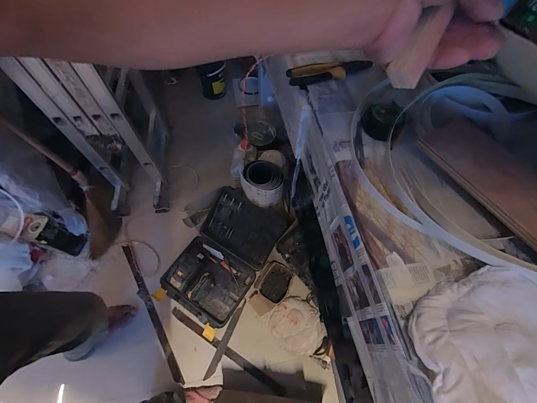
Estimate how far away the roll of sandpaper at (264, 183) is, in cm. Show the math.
Edges: (262, 160), (262, 207)
Real span parallel to the image plane: about 19.7 cm
Span in pixels = 207 - 160 = 47 px
Focal length: about 250 px
Distance = focal length * real span / span in pixels = 250 * 19.7 / 47 = 104.8 cm
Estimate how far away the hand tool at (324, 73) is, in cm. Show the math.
Edges: (288, 78), (373, 63)
Real span parallel to the image plane: about 18.9 cm
Span in pixels = sqrt((373 - 288)^2 + (78 - 63)^2) = 86 px
Distance = focal length * real span / span in pixels = 250 * 18.9 / 86 = 54.9 cm
